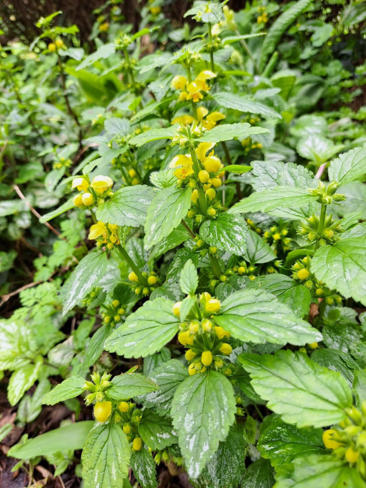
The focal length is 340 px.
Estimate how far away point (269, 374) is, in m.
0.165
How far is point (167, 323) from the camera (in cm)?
17.3
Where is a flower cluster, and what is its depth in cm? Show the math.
Position in the image: (204, 337)
Edges: (200, 296), (210, 368)
Size in pixels = sqrt((210 - 200)**2 + (368 - 296)**2) = 73 px
True size ~ 4.0 cm
Distance = focal length * true size / size in pixels = 340 * 4.0 / 73 = 18.6 cm
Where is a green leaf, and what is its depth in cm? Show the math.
Position in the image: (298, 388)
Edges: (239, 358), (345, 415)
Size in pixels = sqrt((345 - 239)**2 + (415 - 358)**2) = 120 px
True size ~ 5.6 cm
Distance = focal length * true size / size in pixels = 340 * 5.6 / 120 = 15.9 cm
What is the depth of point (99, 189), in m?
0.219
